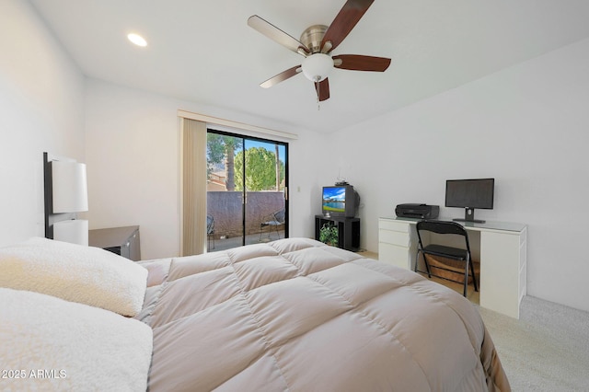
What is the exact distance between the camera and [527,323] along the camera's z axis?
1.73 metres

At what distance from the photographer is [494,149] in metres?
2.35

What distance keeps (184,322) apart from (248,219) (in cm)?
301

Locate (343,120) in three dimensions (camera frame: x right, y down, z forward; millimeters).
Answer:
(902, -1391, 3713)

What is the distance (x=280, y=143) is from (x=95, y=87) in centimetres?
264

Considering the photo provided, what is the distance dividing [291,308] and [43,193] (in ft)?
6.61

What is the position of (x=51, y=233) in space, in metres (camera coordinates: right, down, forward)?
(-1.83, 0.28, 1.53)

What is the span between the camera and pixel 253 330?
0.69 m

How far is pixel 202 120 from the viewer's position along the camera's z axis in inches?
117

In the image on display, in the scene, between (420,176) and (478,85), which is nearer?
(478,85)

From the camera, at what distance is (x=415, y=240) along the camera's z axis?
277 centimetres

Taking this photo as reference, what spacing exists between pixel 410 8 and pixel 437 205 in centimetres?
231

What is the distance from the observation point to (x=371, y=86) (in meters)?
2.54

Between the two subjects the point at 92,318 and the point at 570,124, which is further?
the point at 570,124

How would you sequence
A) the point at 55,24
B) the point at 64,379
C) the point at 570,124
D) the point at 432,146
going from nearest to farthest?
1. the point at 64,379
2. the point at 55,24
3. the point at 570,124
4. the point at 432,146

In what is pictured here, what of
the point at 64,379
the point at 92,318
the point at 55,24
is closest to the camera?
the point at 64,379

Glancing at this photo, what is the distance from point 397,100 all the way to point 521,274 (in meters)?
2.47

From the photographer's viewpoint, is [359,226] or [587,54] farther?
[359,226]

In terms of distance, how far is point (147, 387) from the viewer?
19.3 inches

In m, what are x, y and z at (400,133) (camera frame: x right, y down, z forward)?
(1.70, -0.99, 3.23)

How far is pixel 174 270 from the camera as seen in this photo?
116cm

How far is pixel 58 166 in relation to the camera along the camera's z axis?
4.70 ft

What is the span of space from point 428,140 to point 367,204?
1403 mm
